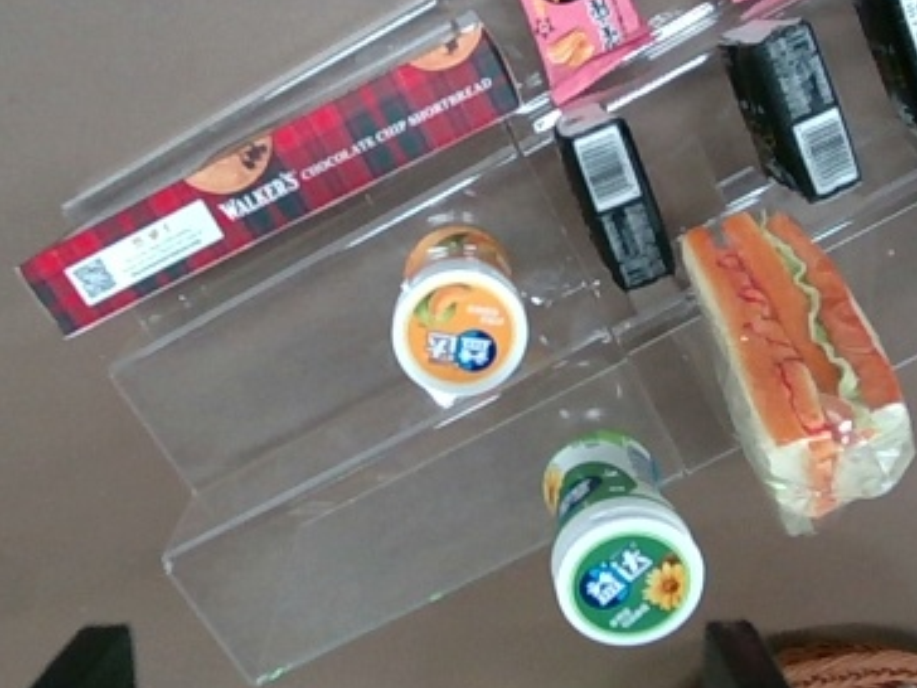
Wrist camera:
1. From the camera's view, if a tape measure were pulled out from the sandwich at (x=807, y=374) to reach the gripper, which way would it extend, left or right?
left
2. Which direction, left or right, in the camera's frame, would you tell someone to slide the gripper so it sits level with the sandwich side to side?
right
